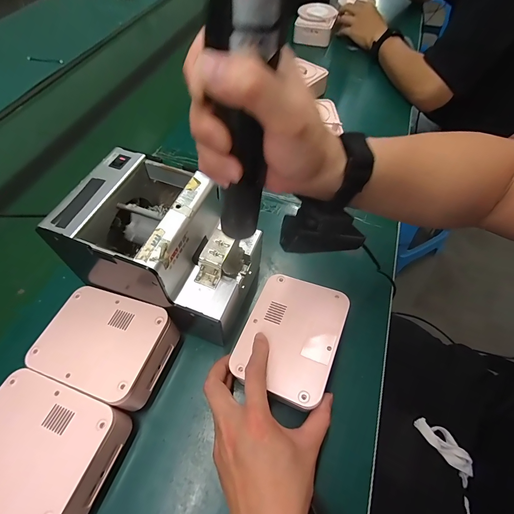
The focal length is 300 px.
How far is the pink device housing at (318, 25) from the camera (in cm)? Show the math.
Edges: (319, 2), (308, 46)
Actual size: about 11.9 cm
Size in pixels = sqrt((319 - 308)^2 + (46 - 2)^2) = 45 px
Distance = focal length * actual size / size in pixels = 300 * 11.9 / 45 = 79.3 cm
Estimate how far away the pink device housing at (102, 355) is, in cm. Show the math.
Edges: (52, 319), (164, 369)
Actual size: about 13.1 cm
Size in pixels = sqrt((164 - 52)^2 + (369 - 319)^2) = 123 px
Distance = focal length * actual size / size in pixels = 300 * 13.1 / 123 = 32.0 cm
